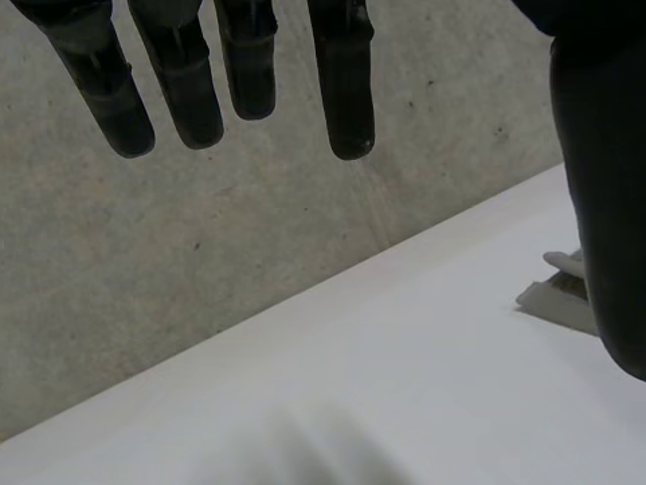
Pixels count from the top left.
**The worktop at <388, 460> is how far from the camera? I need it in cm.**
28.4 cm

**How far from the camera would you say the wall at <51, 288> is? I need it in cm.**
55.2 cm

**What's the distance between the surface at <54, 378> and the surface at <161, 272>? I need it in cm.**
15.5 cm

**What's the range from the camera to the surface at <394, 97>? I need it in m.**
0.657 m

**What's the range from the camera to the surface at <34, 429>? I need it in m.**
0.544 m

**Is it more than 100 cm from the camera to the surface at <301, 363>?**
No

